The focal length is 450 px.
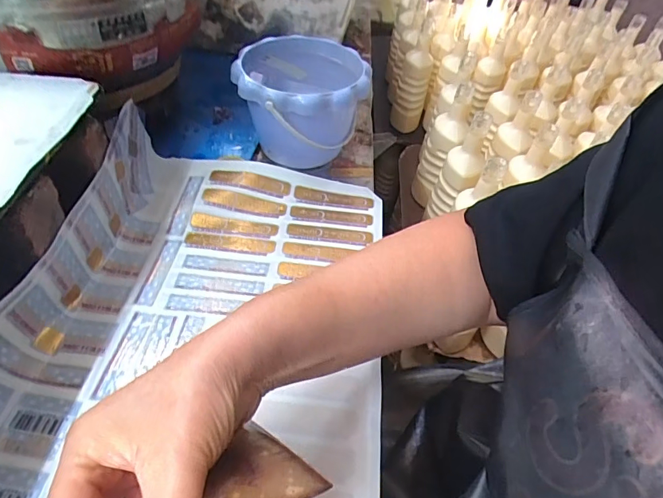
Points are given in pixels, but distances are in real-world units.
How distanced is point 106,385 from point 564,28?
4.504 feet

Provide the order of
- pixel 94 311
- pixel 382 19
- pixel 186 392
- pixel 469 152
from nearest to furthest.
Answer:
pixel 186 392 → pixel 94 311 → pixel 469 152 → pixel 382 19

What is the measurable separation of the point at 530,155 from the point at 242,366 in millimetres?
687

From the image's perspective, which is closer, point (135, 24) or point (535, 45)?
point (135, 24)

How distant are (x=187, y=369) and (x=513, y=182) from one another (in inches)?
28.33

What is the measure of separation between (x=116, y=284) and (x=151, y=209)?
0.10 metres

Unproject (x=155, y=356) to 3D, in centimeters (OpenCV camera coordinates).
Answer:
(-14.5, 8.9, 37.1)

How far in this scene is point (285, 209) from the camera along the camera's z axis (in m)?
0.50

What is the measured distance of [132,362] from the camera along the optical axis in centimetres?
36.5

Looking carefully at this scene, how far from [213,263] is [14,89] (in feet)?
0.74

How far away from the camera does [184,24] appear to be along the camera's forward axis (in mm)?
457

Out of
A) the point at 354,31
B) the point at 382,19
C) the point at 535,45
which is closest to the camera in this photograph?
the point at 354,31

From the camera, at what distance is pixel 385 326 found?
0.963 ft

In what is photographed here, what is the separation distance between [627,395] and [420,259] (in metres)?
0.15

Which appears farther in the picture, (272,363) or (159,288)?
(159,288)

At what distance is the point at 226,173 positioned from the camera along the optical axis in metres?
0.51

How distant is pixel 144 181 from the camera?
48.7 cm

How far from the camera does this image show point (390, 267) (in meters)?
0.30

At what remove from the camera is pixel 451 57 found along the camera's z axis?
1068mm

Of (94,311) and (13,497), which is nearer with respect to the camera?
(13,497)

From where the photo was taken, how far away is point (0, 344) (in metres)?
0.33

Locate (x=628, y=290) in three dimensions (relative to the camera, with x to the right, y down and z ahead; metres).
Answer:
(0.132, 0.018, 0.199)

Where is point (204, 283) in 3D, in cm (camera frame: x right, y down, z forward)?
(-12.0, 3.2, 42.4)
